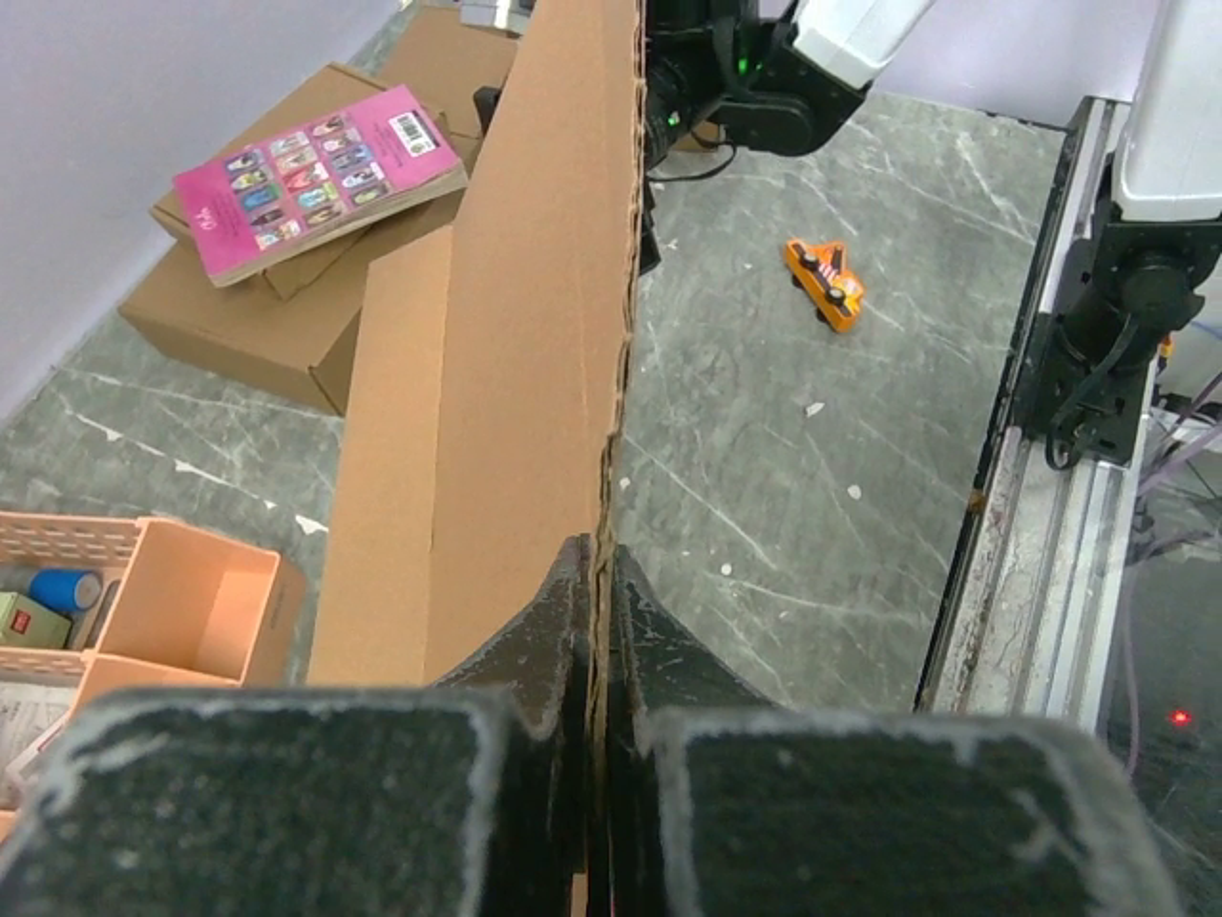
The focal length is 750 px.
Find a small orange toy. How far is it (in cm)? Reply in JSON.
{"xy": [821, 272], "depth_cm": 58.4}
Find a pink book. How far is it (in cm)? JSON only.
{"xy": [260, 205], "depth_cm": 54.9}
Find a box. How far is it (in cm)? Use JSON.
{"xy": [337, 85], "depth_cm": 62.4}
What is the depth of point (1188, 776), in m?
0.462
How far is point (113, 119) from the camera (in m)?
0.613
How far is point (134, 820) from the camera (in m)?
0.029
